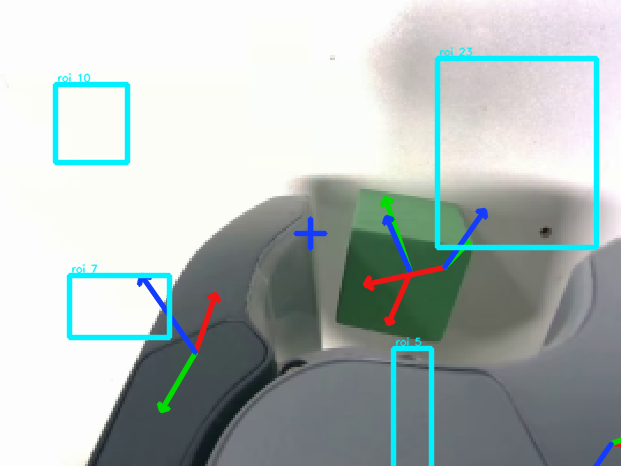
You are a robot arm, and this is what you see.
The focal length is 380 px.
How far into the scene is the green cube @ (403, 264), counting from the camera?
11.8 cm
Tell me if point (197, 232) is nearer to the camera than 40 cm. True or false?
true
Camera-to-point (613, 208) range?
14.1 cm
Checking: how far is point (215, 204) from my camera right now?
17.4 cm
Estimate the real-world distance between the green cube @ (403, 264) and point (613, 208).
9.1 cm
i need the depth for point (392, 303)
12.2 cm
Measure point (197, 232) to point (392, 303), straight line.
10.3 cm
